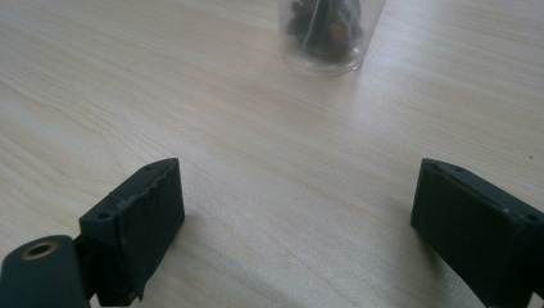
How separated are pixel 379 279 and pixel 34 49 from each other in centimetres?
22.4

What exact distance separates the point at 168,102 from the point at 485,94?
166 mm

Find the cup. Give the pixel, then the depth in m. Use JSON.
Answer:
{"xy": [329, 35], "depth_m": 0.140}

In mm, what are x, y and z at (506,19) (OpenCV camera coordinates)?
(160, -91, 189)

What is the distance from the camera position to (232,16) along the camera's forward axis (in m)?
0.192

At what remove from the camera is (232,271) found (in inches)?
3.83

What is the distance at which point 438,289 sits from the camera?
0.094 metres

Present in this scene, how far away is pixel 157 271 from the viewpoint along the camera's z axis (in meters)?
0.097

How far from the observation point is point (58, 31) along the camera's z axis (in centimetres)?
18.2

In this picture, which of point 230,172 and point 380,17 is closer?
point 230,172

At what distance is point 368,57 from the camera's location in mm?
164

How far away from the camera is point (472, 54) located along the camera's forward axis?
0.165 m

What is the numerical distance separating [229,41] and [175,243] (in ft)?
0.411

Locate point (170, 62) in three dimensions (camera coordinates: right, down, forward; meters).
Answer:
(-0.059, -0.053, 0.162)

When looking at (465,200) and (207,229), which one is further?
(207,229)

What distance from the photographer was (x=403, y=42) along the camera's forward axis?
0.172m

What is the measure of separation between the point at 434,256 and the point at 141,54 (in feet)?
0.590

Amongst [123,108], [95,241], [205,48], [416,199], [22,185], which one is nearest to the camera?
[95,241]
